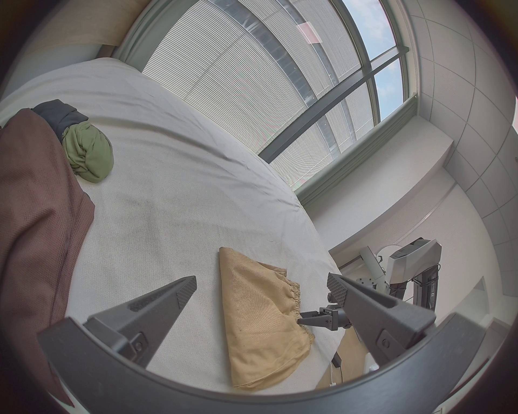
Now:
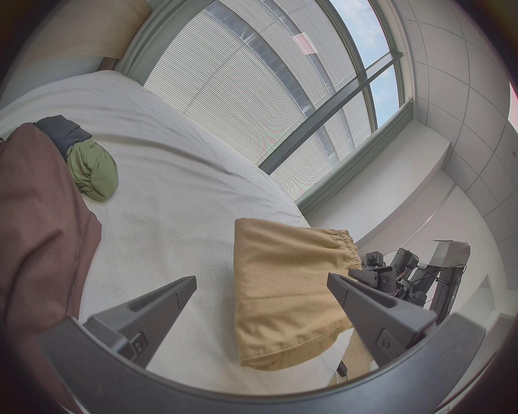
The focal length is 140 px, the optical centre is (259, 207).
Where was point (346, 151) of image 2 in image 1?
[347, 143]
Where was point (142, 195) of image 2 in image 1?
[138, 176]
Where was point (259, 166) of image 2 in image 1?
[258, 154]
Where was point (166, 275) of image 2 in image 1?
[159, 257]
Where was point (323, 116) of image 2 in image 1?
[325, 106]
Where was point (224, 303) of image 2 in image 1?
[220, 288]
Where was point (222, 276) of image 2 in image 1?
[218, 260]
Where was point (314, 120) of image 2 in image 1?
[315, 110]
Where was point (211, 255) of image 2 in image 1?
[207, 239]
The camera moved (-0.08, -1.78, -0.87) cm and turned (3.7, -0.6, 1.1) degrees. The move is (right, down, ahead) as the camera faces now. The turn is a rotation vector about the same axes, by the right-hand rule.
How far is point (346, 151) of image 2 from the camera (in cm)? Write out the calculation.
Same point in image 1: (347, 143)
Lens distortion: too large to triangulate
Depth ≈ 165.4 cm
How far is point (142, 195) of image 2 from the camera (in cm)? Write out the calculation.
Same point in image 1: (138, 176)
Lens distortion: too large to triangulate
Depth ≈ 24.1 cm
